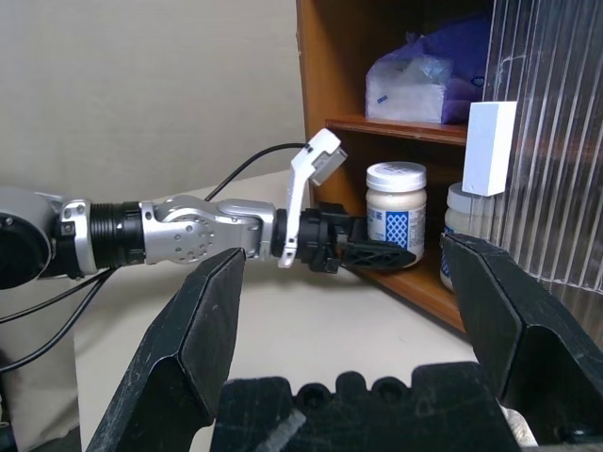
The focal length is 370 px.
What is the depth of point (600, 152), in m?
0.18
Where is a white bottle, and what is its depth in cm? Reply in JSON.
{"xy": [397, 197], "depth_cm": 31.2}
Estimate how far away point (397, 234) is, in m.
0.32
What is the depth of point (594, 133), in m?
0.18
